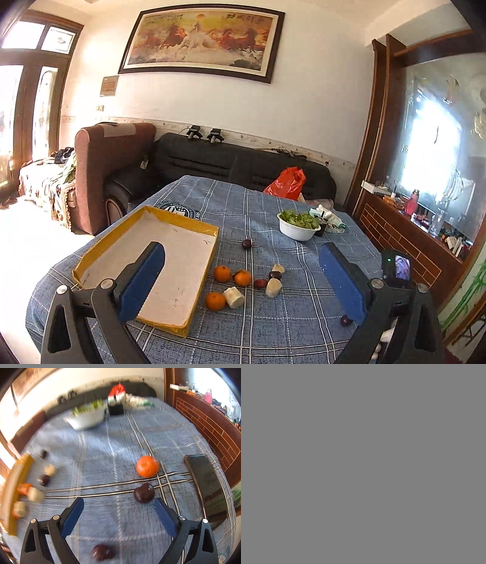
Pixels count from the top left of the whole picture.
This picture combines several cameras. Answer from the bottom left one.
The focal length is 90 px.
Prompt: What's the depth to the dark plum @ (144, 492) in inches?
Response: 4.8 inches.

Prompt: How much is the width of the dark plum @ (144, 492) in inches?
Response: 1.2 inches.

